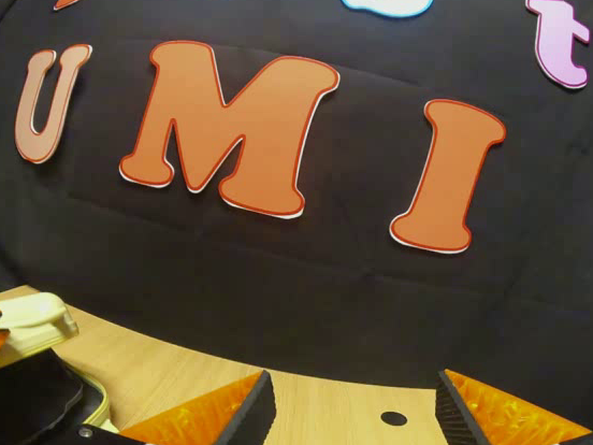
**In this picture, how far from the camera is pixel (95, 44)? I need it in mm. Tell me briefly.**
About 544 mm.

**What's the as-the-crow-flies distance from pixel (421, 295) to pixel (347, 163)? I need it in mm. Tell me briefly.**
About 307 mm.

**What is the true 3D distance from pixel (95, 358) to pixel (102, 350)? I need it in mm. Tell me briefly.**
Approximately 35 mm.

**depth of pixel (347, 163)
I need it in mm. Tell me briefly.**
560 mm or so.

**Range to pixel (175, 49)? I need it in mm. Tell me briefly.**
Pixel (175, 49) sits about 544 mm away.

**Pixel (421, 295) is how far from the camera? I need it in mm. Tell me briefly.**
Depth: 599 mm.

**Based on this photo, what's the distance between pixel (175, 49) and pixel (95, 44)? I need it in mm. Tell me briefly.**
Roughly 217 mm.

